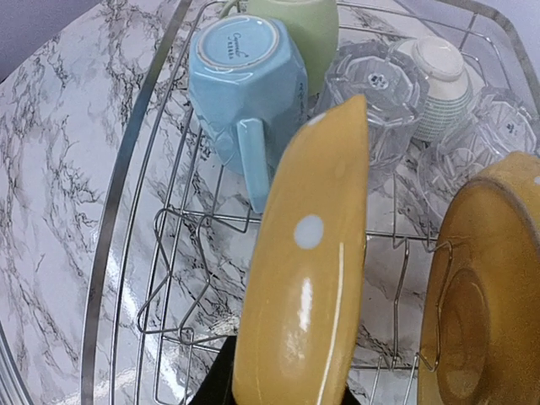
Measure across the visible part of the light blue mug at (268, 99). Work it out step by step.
True span ≈ 6.9 cm
Opposite edges: (207, 134), (307, 78)
Apparent span = sqrt((307 - 207)^2 + (134 - 78)^2) = 115 px
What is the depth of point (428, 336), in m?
0.175
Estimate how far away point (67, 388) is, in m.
0.224
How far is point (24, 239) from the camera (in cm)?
27.7
